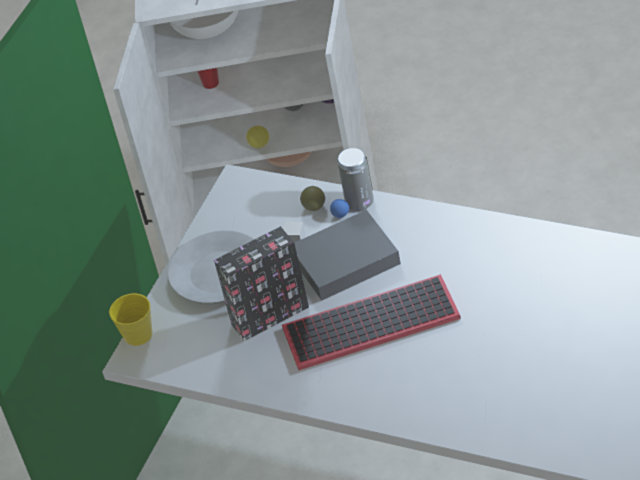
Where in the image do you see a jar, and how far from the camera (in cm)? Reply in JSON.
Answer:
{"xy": [355, 179], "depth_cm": 431.3}

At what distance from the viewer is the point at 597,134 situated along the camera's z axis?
18.814ft

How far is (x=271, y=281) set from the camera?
4.098 metres

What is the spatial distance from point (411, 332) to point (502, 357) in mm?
203

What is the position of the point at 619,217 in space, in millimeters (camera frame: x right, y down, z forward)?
(835, -63, 5488)

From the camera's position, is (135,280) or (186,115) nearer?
(135,280)

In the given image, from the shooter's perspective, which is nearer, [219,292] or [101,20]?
[219,292]

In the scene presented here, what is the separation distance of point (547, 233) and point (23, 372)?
4.001ft

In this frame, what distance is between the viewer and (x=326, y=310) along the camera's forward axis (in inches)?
164.29

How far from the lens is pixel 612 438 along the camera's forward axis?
12.600 feet

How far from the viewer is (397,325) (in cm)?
410.9

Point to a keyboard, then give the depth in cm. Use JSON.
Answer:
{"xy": [370, 322], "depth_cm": 412.6}

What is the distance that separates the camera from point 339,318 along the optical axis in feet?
13.607

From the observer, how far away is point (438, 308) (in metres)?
4.125

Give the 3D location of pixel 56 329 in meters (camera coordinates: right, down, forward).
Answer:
(-0.610, 0.207, 4.555)

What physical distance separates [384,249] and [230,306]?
1.195 ft

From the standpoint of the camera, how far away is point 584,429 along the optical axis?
3866 millimetres

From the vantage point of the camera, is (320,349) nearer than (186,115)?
Yes

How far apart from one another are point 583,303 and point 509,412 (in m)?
0.322
